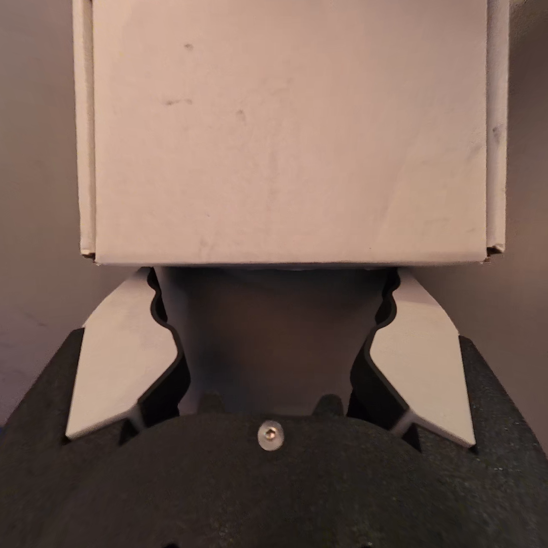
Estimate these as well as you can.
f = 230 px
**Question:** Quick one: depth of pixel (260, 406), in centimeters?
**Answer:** I'd say 14.1 cm.

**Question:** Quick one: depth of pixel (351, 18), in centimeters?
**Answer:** I'd say 8.2 cm.

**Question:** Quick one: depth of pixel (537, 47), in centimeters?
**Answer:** I'd say 12.9 cm.

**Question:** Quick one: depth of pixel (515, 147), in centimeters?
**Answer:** I'd say 13.0 cm.

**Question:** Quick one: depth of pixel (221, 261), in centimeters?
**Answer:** I'd say 8.7 cm.

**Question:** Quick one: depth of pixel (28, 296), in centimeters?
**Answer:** I'd say 14.9 cm.

